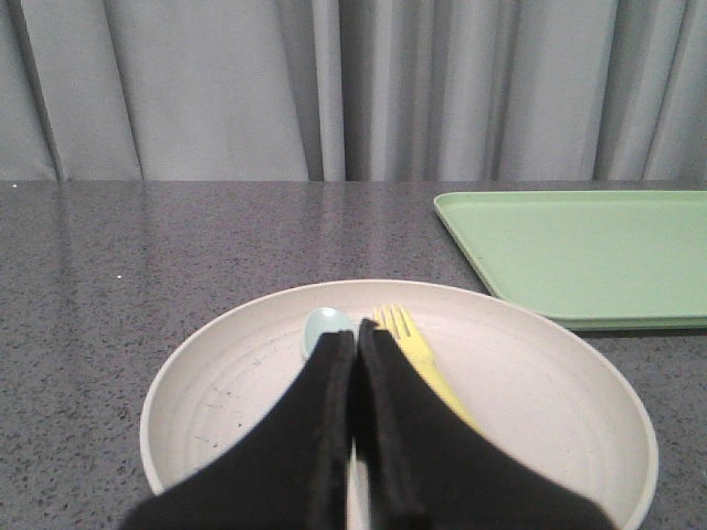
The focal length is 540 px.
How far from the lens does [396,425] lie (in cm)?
7.8

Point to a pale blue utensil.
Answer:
[322, 327]

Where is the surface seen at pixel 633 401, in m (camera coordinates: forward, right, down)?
(0.222, 0.113, 0.065)

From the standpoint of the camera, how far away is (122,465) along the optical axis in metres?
0.220

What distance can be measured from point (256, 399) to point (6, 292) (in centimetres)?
22.0

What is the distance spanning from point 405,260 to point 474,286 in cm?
6.4

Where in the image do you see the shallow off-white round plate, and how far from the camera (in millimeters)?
(530, 387), 265 millimeters

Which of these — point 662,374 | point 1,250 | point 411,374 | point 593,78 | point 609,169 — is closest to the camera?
point 411,374

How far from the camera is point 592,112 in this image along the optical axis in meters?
0.648

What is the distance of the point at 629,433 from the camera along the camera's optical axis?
0.703 ft

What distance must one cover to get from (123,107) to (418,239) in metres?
0.371

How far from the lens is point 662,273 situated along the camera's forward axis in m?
0.396

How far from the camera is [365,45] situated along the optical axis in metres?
0.616

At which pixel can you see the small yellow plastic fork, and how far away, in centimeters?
(414,346), 28.9 centimeters

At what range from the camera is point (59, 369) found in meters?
0.282

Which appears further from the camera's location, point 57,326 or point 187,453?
point 57,326

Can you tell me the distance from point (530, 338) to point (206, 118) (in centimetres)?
46.4

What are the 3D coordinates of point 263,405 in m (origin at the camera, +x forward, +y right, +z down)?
(0.253, -0.042, 0.077)

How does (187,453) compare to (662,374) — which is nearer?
(187,453)

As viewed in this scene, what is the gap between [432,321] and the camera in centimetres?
31.2
